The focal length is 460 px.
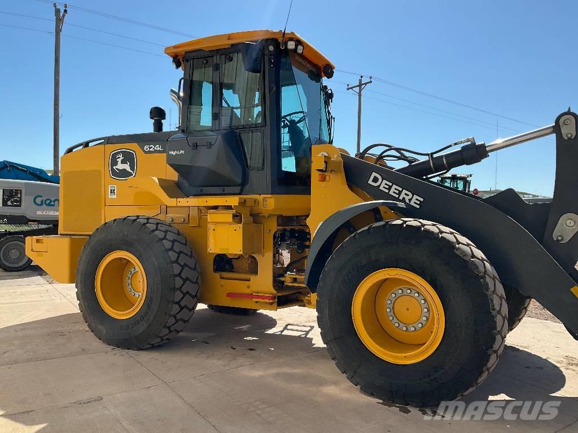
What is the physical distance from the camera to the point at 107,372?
3734 mm

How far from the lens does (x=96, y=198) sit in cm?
543

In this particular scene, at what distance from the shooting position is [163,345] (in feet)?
14.9

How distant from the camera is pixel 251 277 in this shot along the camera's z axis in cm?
450

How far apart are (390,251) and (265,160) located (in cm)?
171

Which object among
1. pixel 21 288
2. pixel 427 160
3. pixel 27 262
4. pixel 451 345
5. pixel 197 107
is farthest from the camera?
pixel 27 262

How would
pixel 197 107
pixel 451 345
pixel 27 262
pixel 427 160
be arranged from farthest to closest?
pixel 27 262 > pixel 197 107 > pixel 427 160 > pixel 451 345

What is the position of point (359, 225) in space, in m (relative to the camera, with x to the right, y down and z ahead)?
(0.61, 0.08, 4.00)

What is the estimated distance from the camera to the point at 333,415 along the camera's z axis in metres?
2.98

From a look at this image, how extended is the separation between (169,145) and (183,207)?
673 millimetres

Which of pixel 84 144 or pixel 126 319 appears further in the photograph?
pixel 84 144

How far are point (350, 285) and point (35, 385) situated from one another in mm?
2452

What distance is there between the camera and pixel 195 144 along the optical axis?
4.66 metres

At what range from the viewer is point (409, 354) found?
311cm

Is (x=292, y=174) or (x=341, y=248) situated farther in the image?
(x=292, y=174)

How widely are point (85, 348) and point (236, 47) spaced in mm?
3278

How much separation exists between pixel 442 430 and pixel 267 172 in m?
2.61

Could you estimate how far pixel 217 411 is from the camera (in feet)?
9.91

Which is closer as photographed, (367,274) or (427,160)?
(367,274)

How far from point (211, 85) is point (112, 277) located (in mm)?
2241

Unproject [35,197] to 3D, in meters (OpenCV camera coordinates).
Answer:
(-5.89, -0.45, 10.73)

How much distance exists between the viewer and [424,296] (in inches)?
124

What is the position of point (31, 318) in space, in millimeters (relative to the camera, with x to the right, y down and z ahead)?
(-3159, 1259, 5672)
